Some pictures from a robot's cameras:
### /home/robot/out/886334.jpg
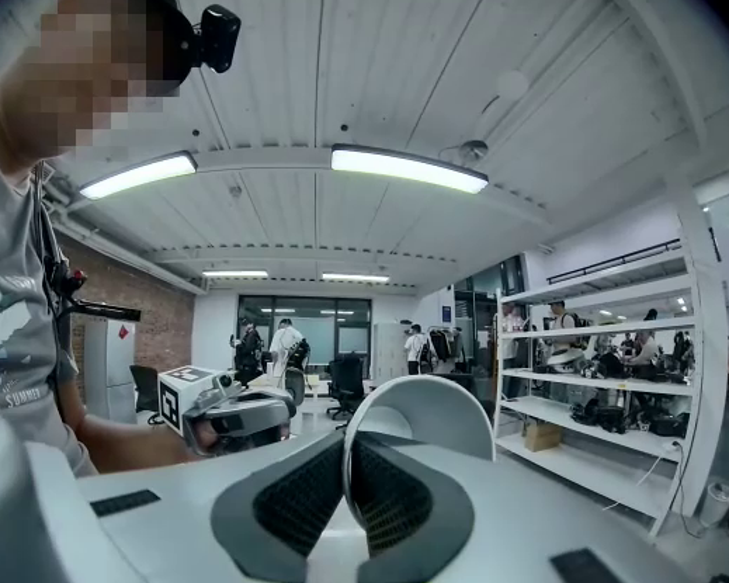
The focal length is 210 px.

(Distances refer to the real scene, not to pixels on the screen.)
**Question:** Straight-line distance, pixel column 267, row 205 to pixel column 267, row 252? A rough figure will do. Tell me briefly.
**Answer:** Roughly 1.3 m.

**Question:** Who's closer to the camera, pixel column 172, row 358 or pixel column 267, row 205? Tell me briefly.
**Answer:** It's pixel column 267, row 205.

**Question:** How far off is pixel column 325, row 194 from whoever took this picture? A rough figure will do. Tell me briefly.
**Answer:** I'd estimate 2.4 m.

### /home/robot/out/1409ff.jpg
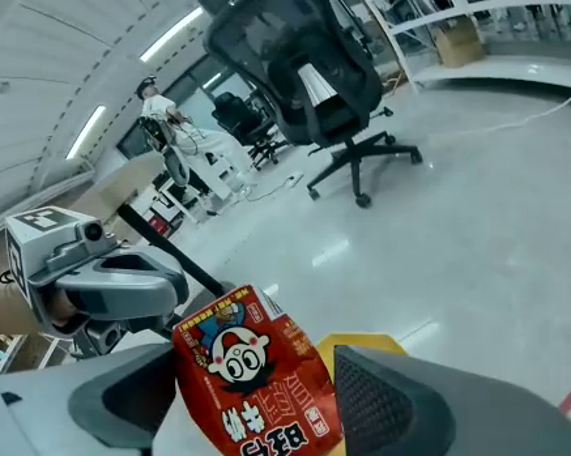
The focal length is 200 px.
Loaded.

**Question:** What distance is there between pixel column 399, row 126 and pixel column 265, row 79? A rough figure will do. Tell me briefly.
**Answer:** ~1.2 m

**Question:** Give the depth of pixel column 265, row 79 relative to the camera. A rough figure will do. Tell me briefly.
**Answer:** That's 0.8 m.

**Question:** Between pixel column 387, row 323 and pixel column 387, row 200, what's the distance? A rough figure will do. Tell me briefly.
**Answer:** Somewhere around 0.6 m.

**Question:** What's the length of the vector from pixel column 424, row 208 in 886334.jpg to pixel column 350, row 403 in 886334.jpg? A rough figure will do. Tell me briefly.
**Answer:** That's roughly 2.9 m.

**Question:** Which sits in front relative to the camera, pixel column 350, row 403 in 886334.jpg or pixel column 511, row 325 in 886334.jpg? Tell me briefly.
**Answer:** pixel column 511, row 325 in 886334.jpg

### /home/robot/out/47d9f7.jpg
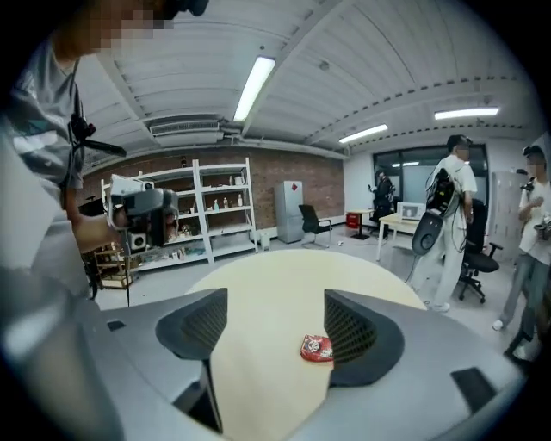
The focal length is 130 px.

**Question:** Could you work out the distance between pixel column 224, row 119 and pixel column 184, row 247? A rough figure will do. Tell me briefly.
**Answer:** Best guess: 2.9 m.

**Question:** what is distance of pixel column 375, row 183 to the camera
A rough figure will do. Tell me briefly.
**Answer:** About 3.9 m.

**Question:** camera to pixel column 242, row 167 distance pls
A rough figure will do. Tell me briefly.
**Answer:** 2.7 m, roughly.

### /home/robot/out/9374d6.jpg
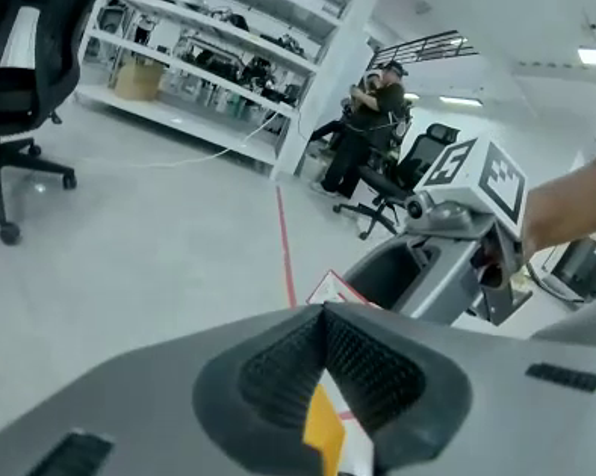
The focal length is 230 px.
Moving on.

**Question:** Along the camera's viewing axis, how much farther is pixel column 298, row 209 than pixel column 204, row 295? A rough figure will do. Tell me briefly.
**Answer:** Approximately 1.0 m.

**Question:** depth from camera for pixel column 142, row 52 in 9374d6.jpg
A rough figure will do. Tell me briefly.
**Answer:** Approximately 1.3 m.

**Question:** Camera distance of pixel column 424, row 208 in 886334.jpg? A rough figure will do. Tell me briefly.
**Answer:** Its depth is about 2.7 m.

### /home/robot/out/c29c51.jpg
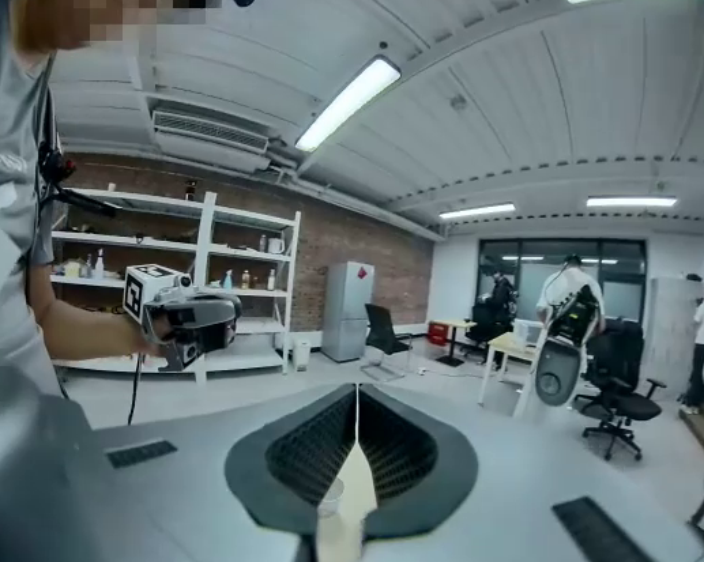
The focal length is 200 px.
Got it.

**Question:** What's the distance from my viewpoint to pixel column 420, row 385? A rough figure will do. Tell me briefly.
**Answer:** 2.6 m from the camera.

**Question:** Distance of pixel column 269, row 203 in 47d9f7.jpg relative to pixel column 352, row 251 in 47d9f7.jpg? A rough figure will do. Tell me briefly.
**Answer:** About 2.5 m.

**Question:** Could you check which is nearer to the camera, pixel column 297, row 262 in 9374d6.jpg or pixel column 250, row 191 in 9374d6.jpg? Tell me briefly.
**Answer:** The nearer one is pixel column 297, row 262 in 9374d6.jpg.

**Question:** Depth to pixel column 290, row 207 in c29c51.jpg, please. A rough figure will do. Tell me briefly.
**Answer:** About 3.3 m.

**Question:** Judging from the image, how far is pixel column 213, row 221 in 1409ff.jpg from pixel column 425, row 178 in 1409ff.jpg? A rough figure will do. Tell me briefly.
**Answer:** Looks like 2.3 m.

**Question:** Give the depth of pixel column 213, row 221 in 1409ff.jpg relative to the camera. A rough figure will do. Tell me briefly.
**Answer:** Its depth is about 2.5 m.

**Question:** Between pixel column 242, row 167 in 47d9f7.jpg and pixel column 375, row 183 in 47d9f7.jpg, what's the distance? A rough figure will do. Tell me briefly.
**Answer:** Just about 4.7 m.

